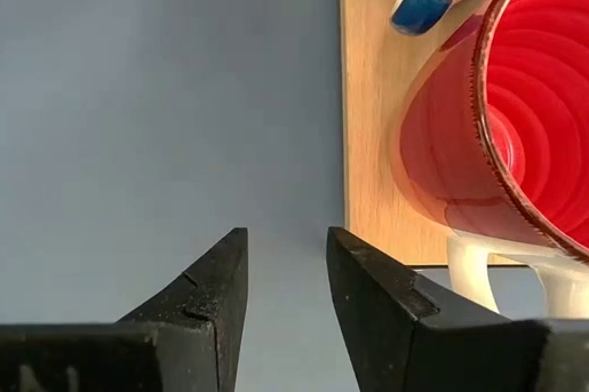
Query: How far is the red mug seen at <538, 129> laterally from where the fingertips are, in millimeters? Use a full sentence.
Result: The side-to-side move that centers the gripper on the red mug seen at <538, 129> is 101 millimeters right.
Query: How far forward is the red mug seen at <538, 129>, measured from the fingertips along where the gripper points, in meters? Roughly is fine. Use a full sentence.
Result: Depth-wise, along the approach, the red mug seen at <538, 129> lies in front of the fingers by 0.05 meters.
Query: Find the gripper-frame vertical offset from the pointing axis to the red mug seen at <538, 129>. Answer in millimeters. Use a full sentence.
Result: The gripper's vertical error to the red mug seen at <538, 129>, expressed in its own frame, is 26 millimeters up.
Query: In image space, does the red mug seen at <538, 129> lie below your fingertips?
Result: No.
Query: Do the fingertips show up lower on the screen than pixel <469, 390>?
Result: No.
